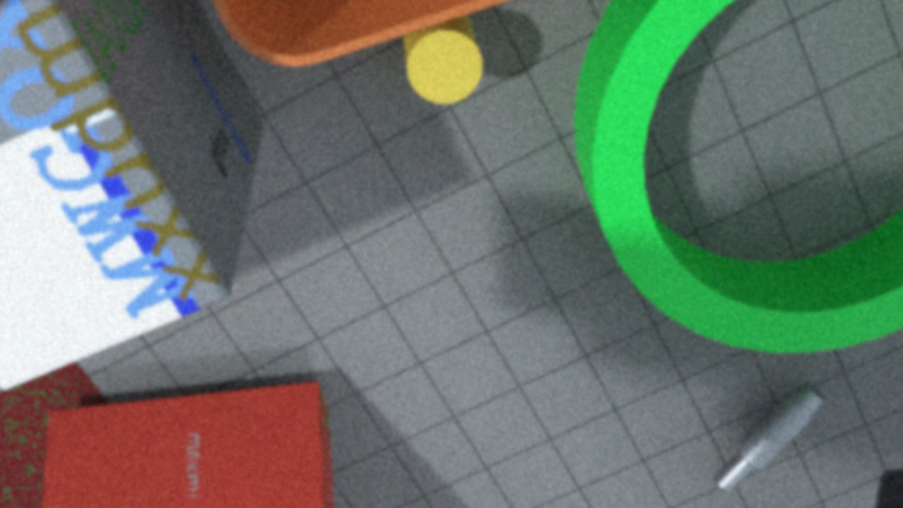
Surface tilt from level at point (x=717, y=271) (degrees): 90
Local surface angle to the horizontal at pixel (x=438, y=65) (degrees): 0
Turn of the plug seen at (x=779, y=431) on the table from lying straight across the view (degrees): 54
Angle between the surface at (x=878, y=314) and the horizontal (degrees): 0
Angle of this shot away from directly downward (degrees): 27
